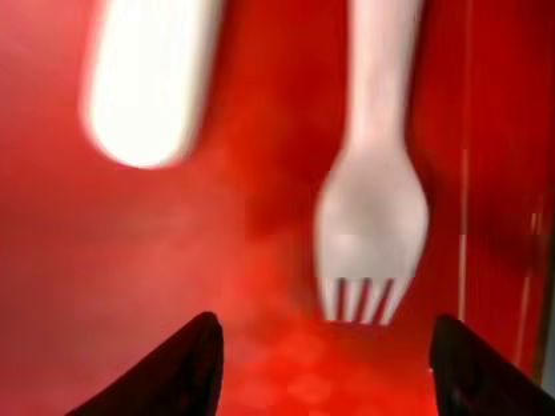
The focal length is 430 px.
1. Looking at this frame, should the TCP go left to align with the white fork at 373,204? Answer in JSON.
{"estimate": false}
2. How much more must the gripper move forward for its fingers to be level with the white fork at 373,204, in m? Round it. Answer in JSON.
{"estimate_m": 0.02}
